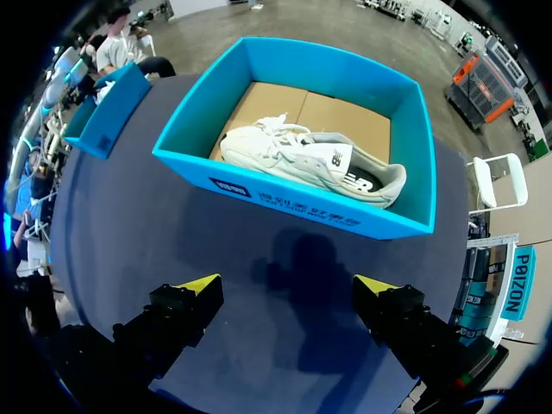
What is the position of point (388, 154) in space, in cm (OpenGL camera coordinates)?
(21.5, 12.3, -33.3)

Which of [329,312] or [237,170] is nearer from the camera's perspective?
[237,170]

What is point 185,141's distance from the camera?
0.235 metres

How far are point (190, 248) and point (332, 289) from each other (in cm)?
26.6

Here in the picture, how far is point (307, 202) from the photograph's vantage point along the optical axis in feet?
0.674

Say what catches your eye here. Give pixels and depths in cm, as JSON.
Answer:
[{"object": "white sneaker", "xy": [310, 159], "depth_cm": 20.5}]

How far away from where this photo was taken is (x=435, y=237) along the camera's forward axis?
30.7 centimetres

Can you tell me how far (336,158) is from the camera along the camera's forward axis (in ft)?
0.698

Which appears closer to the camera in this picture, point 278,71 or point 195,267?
point 195,267

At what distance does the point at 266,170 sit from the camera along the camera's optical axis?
247 millimetres

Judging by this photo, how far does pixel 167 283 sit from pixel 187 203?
16.7cm

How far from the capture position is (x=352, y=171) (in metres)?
0.277

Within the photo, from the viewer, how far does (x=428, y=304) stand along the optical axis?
10.98 inches

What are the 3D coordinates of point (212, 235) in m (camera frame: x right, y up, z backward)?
(-0.134, -0.042, -0.302)

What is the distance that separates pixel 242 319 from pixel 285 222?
191 mm

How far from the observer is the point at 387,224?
19.3cm

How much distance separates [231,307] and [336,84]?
49.3 centimetres

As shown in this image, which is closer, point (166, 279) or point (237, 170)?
point (237, 170)
